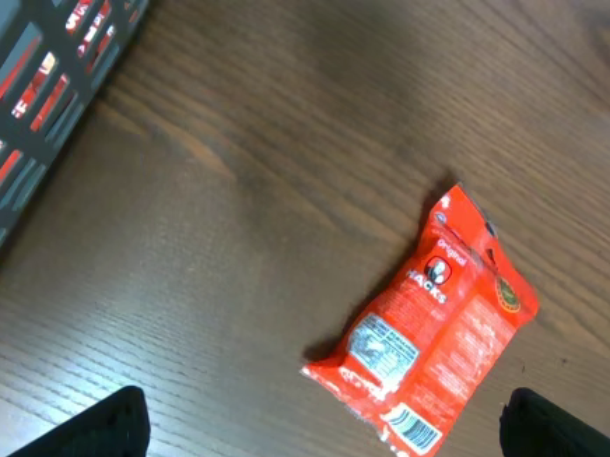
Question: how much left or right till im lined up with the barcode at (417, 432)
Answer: Laterally, the barcode at (417, 432) lies away from the gripper tips by 0.063 meters right.

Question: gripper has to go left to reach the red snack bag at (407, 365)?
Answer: no

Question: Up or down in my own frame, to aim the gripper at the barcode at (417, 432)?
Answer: In the gripper's own frame, the vertical direction toward the barcode at (417, 432) is down.

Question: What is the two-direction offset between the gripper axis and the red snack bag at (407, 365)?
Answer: The in-plane displacement from the gripper axis to the red snack bag at (407, 365) amounts to 0.055 meters right and 0.121 meters down.

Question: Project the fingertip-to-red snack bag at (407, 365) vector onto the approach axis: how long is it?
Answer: Moving straight along its axis, the tool tip reaches the level of the red snack bag at (407, 365) after 0.159 meters.

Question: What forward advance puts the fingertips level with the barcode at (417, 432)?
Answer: Only counting the approach direction, the barcode at (417, 432) is forward of the fingertip plane by 0.147 meters.

